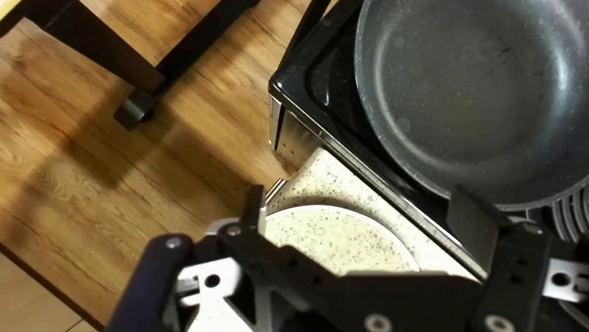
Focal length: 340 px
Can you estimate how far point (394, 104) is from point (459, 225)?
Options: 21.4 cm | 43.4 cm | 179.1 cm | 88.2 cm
21.4 cm
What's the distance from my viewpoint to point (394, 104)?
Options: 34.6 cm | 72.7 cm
34.6 cm
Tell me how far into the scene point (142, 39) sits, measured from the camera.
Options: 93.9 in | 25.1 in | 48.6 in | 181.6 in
48.6 in
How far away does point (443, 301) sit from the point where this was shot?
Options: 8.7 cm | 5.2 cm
8.7 cm
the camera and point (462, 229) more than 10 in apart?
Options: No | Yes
No
